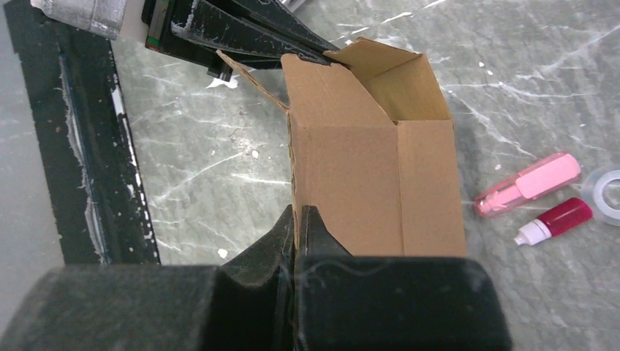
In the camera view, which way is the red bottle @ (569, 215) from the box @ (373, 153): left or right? Right
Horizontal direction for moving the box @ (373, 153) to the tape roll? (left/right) Right
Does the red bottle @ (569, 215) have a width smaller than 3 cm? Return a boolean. True
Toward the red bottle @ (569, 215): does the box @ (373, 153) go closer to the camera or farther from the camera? Farther
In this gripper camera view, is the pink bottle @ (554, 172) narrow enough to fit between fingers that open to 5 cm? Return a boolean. True
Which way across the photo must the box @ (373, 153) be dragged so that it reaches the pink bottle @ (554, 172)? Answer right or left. Right
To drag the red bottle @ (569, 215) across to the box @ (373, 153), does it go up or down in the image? Up
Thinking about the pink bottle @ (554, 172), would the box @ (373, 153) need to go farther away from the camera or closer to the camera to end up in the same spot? Farther
